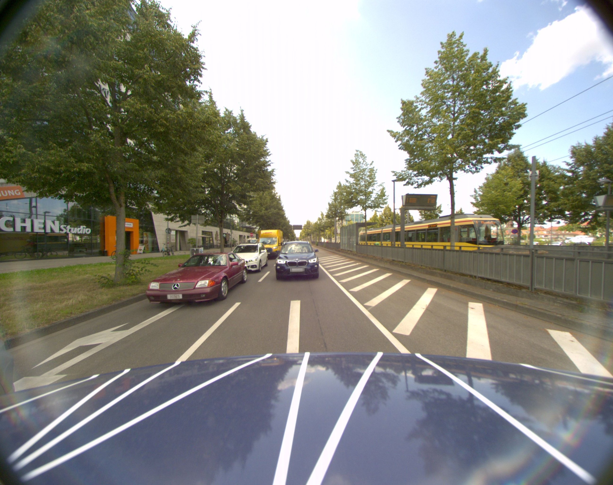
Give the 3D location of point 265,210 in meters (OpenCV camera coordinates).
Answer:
(-6.92, -5.68, 35.66)

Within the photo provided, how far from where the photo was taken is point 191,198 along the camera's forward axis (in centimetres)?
1020

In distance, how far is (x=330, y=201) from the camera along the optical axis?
27568 millimetres

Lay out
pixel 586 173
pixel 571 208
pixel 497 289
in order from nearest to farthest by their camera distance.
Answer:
pixel 497 289
pixel 586 173
pixel 571 208

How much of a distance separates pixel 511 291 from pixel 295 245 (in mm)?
7591

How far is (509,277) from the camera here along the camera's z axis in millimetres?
5255

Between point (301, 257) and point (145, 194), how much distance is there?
277 inches

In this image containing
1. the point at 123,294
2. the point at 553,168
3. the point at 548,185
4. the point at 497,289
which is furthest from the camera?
the point at 553,168

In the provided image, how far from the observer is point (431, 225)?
1900 centimetres

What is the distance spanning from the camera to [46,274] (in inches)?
396

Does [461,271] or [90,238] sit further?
[90,238]

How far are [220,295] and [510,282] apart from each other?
287 inches

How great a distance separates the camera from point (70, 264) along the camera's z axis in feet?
48.4

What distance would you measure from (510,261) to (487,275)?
771 millimetres

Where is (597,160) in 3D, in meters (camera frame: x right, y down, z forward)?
(24.94, -7.20, 18.50)

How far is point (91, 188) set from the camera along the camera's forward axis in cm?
631

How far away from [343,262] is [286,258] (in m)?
8.35

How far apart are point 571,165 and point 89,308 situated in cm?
3590

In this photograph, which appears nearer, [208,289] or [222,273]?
[208,289]

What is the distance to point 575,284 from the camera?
13.1ft

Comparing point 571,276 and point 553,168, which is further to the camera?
point 553,168

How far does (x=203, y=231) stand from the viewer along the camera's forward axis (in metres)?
43.4

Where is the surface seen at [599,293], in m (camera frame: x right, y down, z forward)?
(4.97, 0.82, 3.66)
